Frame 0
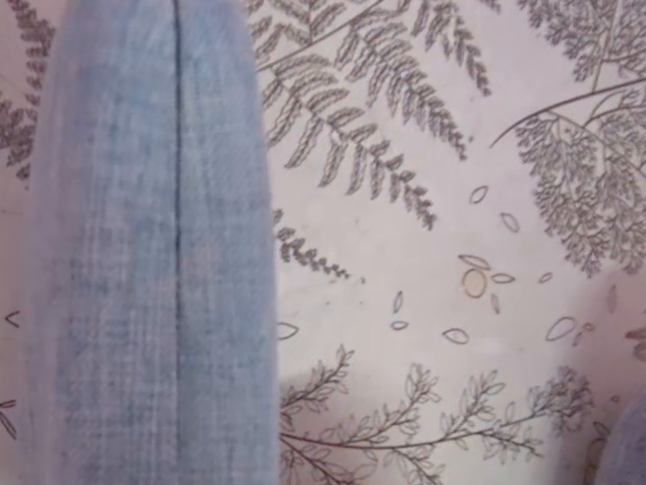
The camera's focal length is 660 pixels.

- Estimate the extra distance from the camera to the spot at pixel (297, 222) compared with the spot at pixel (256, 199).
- Measured from the camera, the spot at pixel (297, 222) sits behind the spot at pixel (256, 199) by 76mm.
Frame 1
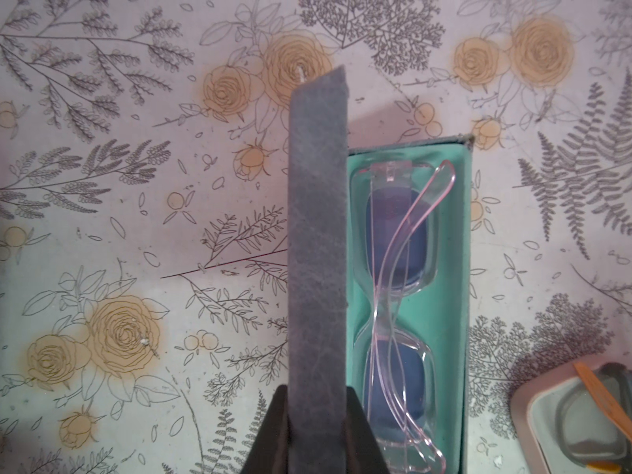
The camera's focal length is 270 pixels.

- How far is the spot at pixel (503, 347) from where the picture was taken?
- The image puts the spot at pixel (503, 347) at a depth of 154mm.
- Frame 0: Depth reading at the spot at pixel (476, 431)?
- Looking through the camera, the spot at pixel (476, 431) is about 188mm away.
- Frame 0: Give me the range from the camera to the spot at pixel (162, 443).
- From where the picture was taken, the spot at pixel (162, 443) is about 77mm away.
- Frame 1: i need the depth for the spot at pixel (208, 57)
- The camera sees the spot at pixel (208, 57) at a depth of 155mm.
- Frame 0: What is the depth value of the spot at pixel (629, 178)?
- The camera sees the spot at pixel (629, 178) at a depth of 228mm.
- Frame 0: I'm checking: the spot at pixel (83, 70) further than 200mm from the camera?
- no
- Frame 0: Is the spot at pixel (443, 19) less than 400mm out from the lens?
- yes
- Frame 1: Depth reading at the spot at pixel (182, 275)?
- The camera sees the spot at pixel (182, 275) at a depth of 153mm.
